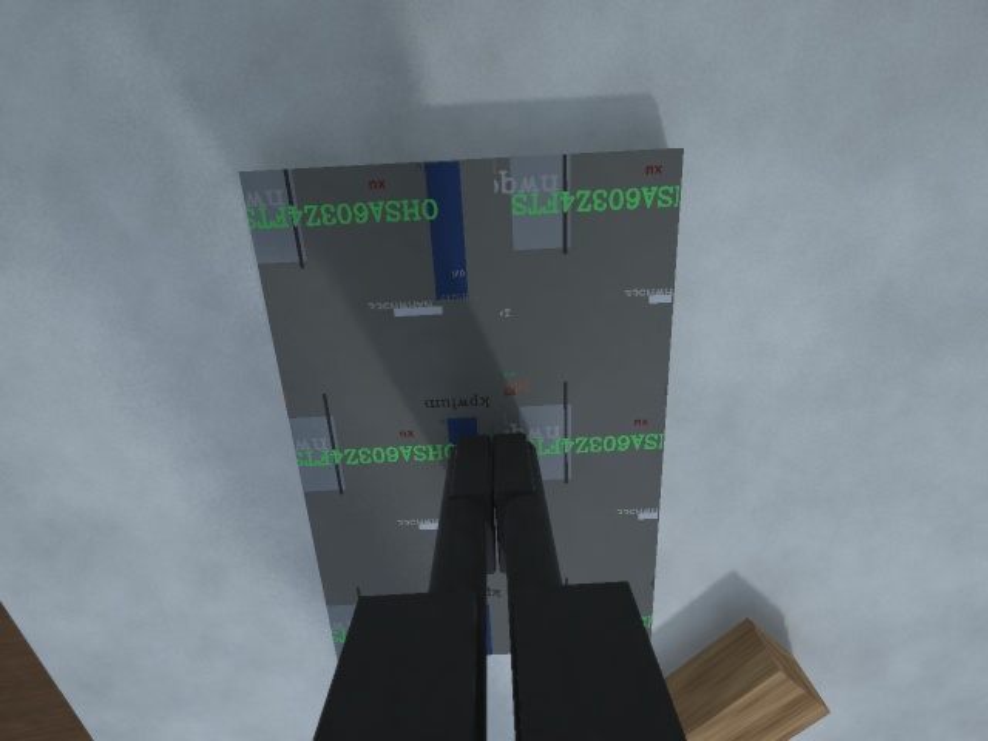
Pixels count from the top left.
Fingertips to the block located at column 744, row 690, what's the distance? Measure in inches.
5.3 inches from the fingertips.
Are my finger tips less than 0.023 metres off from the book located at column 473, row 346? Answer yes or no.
no
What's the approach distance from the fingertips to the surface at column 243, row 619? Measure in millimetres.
Approx. 18 millimetres.
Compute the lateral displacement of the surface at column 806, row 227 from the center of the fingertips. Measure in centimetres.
Just about 10.0 centimetres to the right.
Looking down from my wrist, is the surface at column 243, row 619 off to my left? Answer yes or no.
yes
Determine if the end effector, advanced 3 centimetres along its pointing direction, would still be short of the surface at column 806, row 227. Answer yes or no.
no
